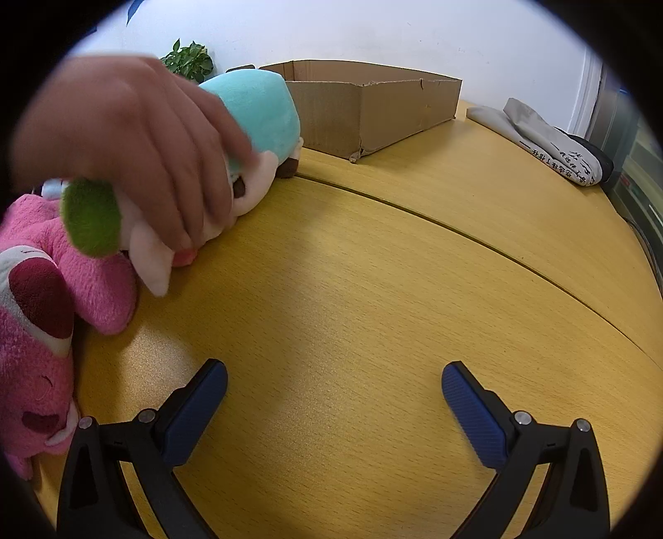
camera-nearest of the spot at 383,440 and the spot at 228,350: The spot at 383,440
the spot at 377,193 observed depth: 20.4 centimetres
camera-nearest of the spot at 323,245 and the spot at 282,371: The spot at 282,371
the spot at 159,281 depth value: 11.2 centimetres
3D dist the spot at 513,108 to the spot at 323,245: 57.5 centimetres
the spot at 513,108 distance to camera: 34.9 centimetres
